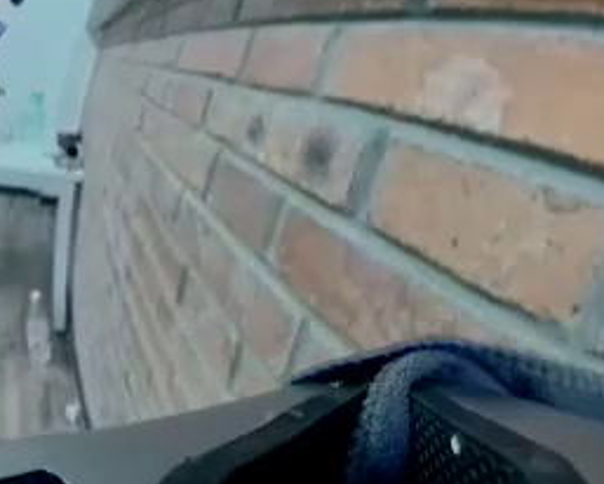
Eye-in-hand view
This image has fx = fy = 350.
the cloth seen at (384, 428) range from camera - 0.091 m
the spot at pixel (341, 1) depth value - 0.197 m
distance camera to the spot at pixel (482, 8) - 0.122 m
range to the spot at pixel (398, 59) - 0.159 m
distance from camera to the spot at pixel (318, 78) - 0.209 m
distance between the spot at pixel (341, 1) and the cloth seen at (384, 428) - 0.231 m
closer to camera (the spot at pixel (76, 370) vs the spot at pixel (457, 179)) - the spot at pixel (457, 179)
